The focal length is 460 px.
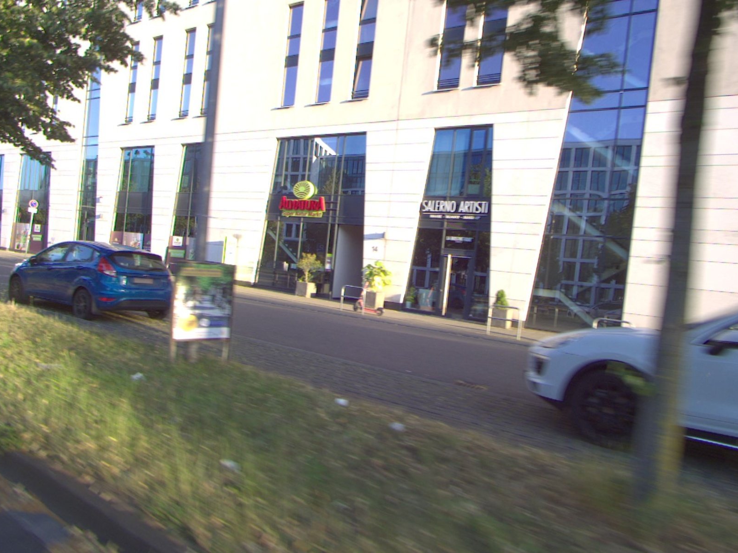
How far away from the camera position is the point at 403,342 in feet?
34.1

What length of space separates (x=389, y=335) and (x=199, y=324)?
6539 mm

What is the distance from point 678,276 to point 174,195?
25.9m

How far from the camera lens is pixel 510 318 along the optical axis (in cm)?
1521

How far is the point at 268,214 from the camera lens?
2151 centimetres

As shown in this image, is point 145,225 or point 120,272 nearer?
point 120,272

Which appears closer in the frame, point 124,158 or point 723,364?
point 723,364

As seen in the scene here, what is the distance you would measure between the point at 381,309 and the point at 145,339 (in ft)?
29.1

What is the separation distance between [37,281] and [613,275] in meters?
15.2

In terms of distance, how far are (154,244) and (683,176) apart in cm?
2669

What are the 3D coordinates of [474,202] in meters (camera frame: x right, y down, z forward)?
(3.84, -2.57, 16.48)

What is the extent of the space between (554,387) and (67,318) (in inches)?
315

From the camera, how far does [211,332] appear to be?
5411 millimetres

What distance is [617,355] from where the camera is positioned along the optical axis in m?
4.41

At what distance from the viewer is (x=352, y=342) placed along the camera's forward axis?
382 inches

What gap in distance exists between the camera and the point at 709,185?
2.56m

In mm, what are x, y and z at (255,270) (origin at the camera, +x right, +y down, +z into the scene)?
(-5366, -260, 21799)

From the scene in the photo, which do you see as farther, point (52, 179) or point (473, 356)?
point (52, 179)

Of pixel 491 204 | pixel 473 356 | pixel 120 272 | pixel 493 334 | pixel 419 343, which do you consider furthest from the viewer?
pixel 491 204

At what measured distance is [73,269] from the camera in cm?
870

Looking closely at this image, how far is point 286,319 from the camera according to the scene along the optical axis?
12415 mm

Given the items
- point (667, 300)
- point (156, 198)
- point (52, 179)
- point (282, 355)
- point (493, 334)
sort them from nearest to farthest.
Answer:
1. point (667, 300)
2. point (282, 355)
3. point (493, 334)
4. point (156, 198)
5. point (52, 179)

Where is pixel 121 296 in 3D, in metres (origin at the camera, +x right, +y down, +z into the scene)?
(-4.55, 0.35, 8.49)
